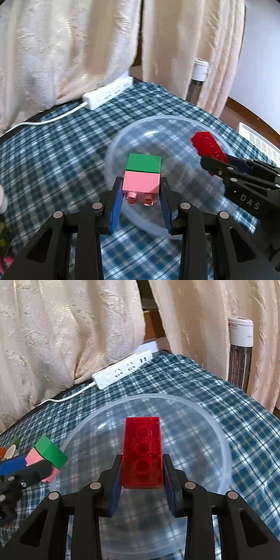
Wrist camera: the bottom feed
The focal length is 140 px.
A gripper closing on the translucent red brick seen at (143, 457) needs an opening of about 0.033 m.
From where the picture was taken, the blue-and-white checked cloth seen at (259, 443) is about 0.146 m away.
